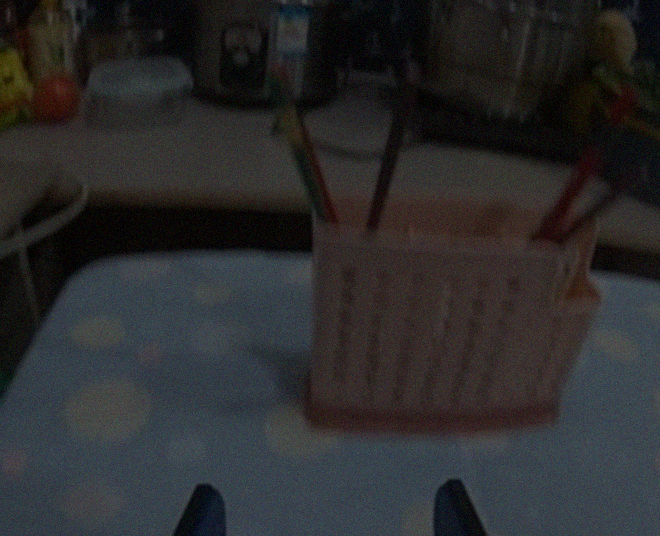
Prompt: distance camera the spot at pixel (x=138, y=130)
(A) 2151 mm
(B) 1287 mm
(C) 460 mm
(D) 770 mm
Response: (D)

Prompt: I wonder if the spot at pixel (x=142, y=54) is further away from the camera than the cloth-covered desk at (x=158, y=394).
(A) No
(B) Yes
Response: (B)

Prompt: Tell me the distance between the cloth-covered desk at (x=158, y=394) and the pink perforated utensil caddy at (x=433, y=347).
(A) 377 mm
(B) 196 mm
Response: (B)

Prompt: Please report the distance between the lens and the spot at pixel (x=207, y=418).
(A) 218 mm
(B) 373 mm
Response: (B)

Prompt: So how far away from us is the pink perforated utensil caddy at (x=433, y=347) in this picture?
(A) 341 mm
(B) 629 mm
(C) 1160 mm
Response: (A)

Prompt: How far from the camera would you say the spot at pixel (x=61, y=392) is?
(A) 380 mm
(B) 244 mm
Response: (A)

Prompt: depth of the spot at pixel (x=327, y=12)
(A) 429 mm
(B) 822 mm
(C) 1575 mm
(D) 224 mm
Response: (B)

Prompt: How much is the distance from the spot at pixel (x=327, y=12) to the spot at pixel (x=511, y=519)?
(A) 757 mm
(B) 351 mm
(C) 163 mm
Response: (A)

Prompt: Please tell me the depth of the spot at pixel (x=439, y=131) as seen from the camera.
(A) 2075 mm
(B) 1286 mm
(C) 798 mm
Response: (C)

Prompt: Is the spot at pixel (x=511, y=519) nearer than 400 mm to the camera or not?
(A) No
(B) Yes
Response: (B)

